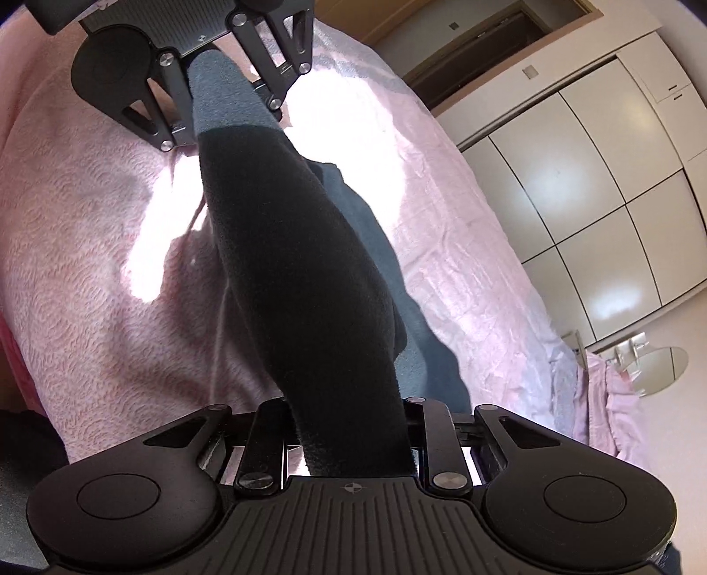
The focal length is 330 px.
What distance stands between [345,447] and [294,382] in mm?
22

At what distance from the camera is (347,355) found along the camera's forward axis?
0.083m

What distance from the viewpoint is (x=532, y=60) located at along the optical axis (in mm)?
1439

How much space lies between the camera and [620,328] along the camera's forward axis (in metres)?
1.814

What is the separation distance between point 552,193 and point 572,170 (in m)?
0.223

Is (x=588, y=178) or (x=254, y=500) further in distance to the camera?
(x=588, y=178)

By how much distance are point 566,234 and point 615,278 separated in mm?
488

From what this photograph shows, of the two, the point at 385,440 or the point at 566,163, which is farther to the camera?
the point at 566,163

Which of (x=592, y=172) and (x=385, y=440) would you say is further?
(x=592, y=172)

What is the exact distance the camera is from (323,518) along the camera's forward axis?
48 millimetres

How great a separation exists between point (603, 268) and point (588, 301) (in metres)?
0.267

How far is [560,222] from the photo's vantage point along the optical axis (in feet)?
5.986

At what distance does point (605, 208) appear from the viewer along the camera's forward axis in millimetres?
1632

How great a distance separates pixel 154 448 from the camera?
6.0 cm

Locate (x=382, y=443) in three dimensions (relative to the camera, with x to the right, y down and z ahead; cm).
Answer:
(0.8, 3.6, 8.2)

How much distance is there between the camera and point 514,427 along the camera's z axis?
7.7 centimetres

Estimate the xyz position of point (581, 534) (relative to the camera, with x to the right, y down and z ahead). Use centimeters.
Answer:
(3.9, 3.8, 3.6)

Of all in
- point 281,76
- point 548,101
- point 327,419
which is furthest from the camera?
point 548,101

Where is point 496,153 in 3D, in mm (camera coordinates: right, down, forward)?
(954, -1019, 1848)

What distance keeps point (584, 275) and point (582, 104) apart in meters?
1.185

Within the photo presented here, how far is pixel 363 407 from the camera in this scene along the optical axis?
0.082 metres

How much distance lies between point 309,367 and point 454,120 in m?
2.255

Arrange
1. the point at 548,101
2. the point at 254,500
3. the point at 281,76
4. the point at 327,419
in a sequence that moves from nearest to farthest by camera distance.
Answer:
the point at 254,500, the point at 327,419, the point at 281,76, the point at 548,101
